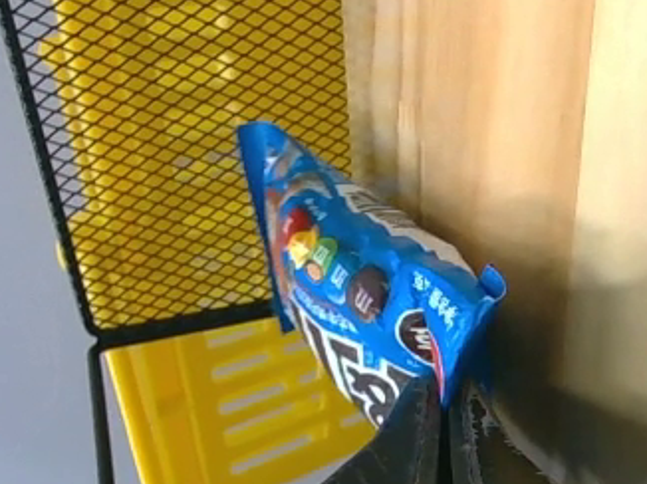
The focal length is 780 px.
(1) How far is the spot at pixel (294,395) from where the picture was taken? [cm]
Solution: 32.0
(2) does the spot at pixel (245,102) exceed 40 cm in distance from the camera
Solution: No.
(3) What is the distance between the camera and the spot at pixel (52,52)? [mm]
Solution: 234
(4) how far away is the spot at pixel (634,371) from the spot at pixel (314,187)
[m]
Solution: 0.095
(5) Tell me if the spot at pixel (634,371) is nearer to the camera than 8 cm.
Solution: No.
